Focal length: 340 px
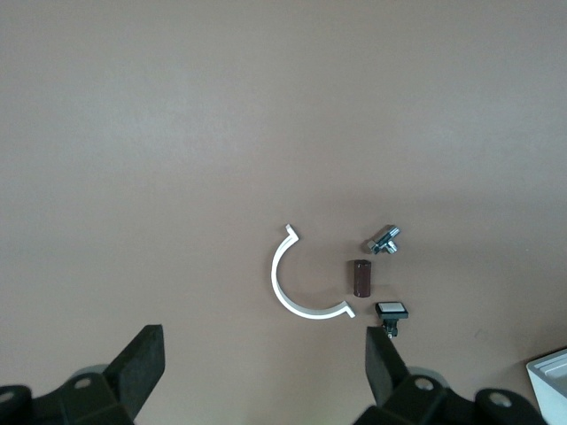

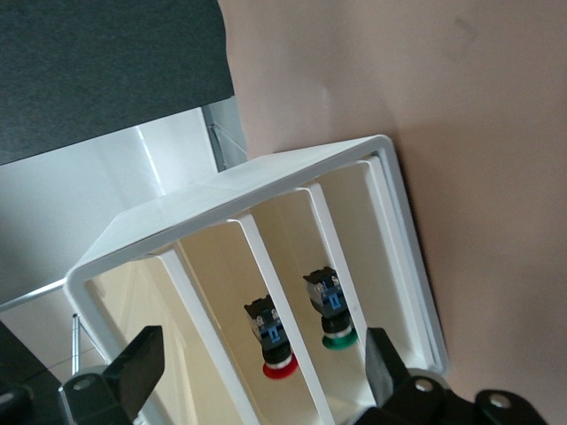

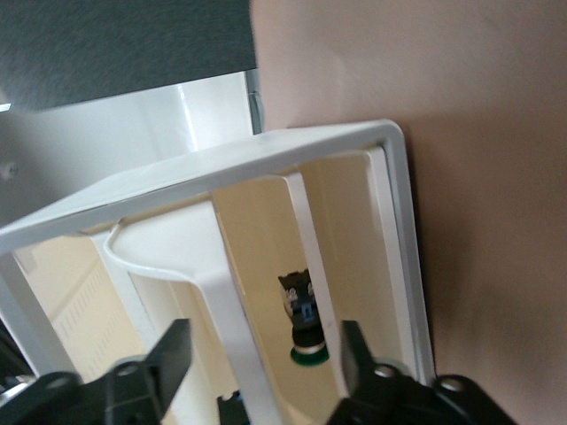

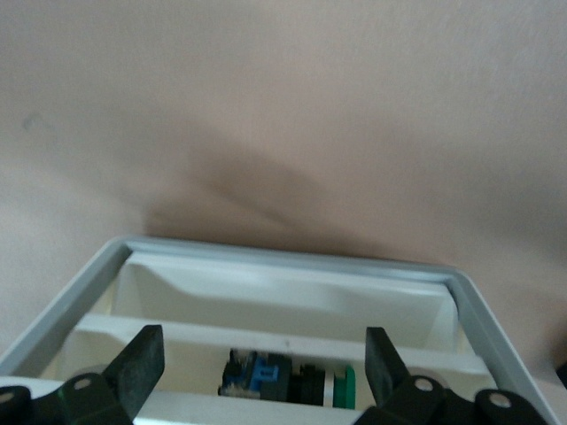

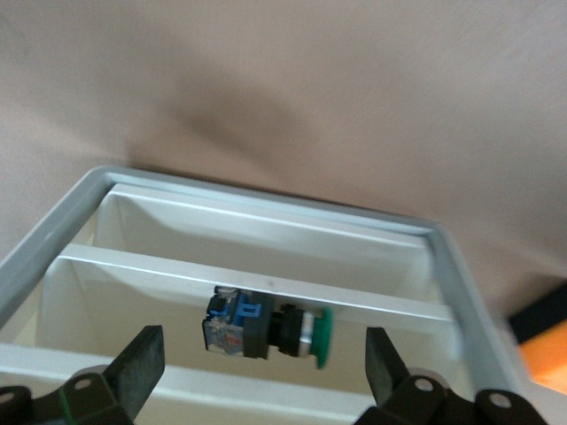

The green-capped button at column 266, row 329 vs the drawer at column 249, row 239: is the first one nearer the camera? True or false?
true

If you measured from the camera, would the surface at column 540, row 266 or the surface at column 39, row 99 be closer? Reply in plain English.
The surface at column 39, row 99 sits closer.

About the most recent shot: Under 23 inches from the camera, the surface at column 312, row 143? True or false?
true

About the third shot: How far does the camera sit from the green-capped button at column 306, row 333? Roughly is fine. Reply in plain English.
Its depth is about 12 inches.

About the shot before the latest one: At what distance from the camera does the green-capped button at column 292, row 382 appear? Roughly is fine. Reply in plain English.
Roughly 8 inches from the viewpoint.

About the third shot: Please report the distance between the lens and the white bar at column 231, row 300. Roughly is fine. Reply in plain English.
Depth: 7 inches.

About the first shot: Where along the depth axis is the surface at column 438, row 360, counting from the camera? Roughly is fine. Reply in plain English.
About 26 inches.

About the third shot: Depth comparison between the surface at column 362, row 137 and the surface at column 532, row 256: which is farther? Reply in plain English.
I think the surface at column 362, row 137.

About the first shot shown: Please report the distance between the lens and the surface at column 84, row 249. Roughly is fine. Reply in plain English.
About 24 inches.

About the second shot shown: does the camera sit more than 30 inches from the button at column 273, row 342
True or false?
false

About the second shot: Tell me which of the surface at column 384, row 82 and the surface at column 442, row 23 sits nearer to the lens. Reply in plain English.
The surface at column 442, row 23 is nearer the lens.

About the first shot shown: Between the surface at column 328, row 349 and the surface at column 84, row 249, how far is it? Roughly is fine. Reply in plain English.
Close to 19 inches.

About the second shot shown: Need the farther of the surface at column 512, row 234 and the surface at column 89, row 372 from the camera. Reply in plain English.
The surface at column 512, row 234 is further.

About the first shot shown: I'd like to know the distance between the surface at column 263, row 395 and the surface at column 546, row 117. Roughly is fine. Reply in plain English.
Looks like 28 inches.

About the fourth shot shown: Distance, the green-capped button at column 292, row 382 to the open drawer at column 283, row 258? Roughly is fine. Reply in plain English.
approx 4 inches

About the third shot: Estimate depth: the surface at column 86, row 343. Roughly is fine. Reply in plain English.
11 inches from the camera.

